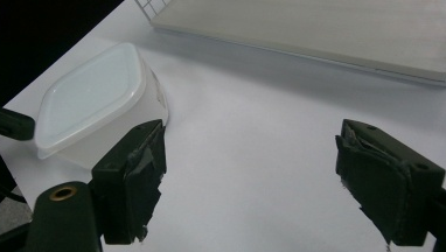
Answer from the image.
[INFO] distance the white lidded container @ (92, 104) to the point at (374, 120) (inches): 10.0
[INFO] the white lidded container @ (92, 104) depth (inches): 9.8
[INFO] the point at (223, 69) distance to camera (inches): 11.9
[INFO] sensor-to-point at (413, 39) distance (inches): 8.3
